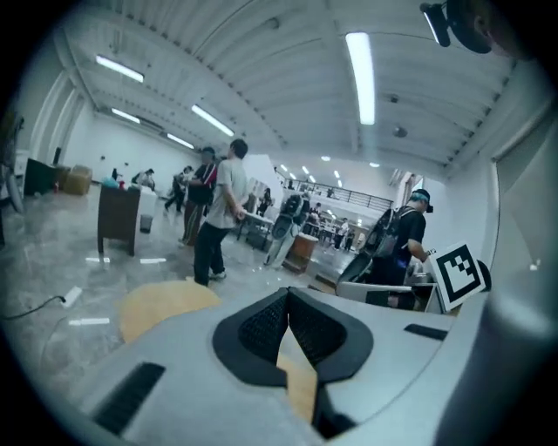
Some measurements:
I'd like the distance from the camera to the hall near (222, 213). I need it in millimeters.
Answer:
Close to 1143mm.
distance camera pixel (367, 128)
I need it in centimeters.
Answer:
About 176.1cm.
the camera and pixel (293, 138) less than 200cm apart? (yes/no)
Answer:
No.
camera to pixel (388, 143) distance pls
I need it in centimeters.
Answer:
Pixel (388, 143) sits about 182.2cm away.
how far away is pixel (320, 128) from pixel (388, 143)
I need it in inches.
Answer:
~53.6in
